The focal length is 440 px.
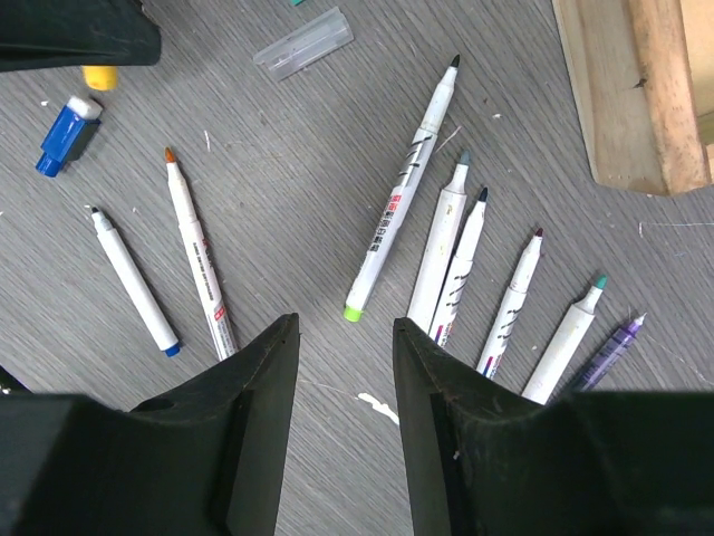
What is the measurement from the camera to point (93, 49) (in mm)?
145

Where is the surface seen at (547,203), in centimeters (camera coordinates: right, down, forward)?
(9.8, -3.4, 21.7)

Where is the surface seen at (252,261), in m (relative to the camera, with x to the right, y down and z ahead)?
(-0.051, -0.006, 0.226)

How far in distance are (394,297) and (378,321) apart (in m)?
0.02

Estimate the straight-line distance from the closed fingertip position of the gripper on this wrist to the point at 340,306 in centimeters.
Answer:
8.4

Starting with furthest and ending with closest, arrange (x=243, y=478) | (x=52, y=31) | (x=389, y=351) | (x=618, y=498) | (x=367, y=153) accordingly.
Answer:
(x=389, y=351)
(x=367, y=153)
(x=52, y=31)
(x=243, y=478)
(x=618, y=498)

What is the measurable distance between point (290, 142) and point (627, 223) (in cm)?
17.3

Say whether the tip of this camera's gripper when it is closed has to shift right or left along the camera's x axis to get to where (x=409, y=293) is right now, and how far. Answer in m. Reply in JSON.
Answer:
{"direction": "right", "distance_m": 0.033}

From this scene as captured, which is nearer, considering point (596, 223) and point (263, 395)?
point (263, 395)

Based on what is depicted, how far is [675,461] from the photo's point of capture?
0.103 feet

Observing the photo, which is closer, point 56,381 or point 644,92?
point 644,92

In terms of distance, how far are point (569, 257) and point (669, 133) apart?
8.2 centimetres

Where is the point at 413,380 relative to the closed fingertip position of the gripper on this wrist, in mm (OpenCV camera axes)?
(16, 6, -51)

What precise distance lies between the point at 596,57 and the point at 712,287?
0.14 m

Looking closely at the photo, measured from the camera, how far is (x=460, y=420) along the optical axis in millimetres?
63

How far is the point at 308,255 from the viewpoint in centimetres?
22.5

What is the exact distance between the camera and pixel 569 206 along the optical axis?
8.55 inches

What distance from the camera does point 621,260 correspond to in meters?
0.23

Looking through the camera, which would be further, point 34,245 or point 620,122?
point 34,245

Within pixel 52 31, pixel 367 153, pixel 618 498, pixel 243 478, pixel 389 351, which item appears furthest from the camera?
pixel 389 351

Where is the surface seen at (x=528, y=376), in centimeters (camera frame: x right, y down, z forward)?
(10.0, 5.9, 24.6)

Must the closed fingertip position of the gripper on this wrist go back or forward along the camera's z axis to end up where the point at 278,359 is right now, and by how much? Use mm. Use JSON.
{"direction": "back", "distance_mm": 42}

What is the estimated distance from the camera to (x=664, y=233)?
221 mm

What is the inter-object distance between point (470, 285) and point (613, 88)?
10.6 cm

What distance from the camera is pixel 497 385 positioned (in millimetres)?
86

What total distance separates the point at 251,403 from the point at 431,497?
37mm

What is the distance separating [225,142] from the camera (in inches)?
8.18
